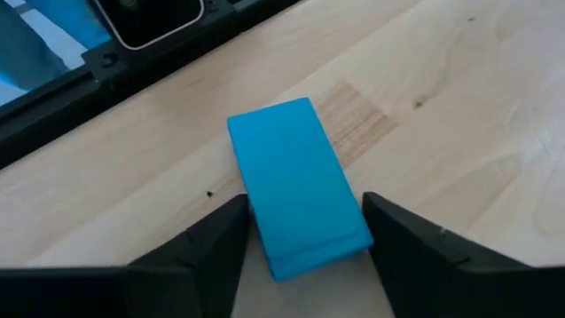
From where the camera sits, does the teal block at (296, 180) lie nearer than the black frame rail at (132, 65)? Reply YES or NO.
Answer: YES
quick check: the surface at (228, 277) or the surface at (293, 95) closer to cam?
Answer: the surface at (228, 277)
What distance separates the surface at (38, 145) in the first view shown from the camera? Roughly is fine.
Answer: approx. 5 inches
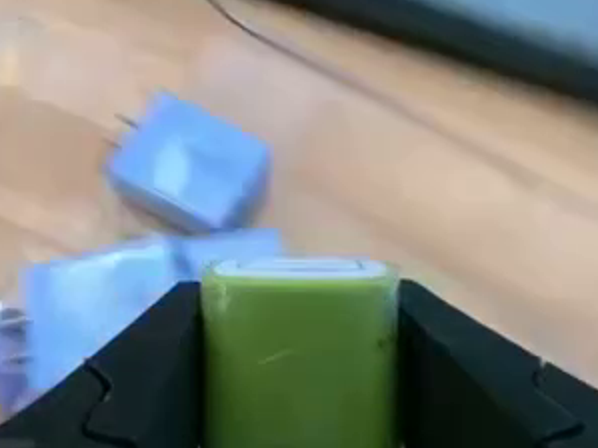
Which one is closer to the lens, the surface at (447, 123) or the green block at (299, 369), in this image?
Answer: the green block at (299, 369)
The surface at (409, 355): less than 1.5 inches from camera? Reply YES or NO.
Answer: NO
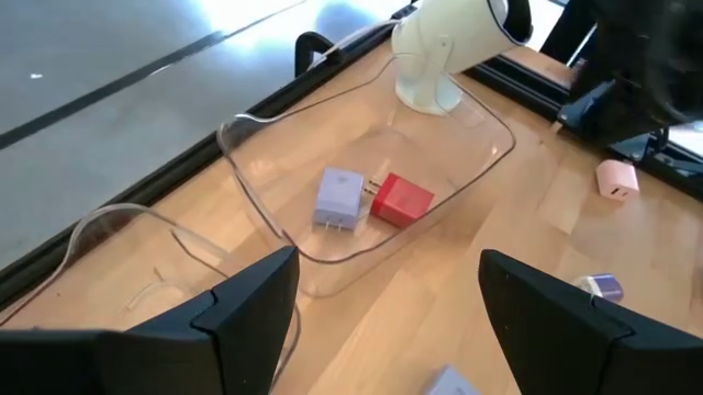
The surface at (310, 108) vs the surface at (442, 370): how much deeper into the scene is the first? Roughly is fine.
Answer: approx. 7 inches
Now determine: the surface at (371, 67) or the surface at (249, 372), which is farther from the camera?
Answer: the surface at (371, 67)
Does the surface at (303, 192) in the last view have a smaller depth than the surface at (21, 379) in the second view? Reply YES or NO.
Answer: NO
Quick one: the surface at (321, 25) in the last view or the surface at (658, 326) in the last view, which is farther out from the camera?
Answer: the surface at (321, 25) in the last view
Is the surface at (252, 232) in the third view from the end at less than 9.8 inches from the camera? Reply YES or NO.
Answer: YES
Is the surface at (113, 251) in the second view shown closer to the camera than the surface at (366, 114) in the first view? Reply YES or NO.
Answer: NO
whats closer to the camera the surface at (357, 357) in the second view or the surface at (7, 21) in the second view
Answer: the surface at (357, 357) in the second view
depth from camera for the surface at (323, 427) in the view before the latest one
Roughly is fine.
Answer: approx. 3 inches
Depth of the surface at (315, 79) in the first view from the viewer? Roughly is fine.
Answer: approx. 5 inches
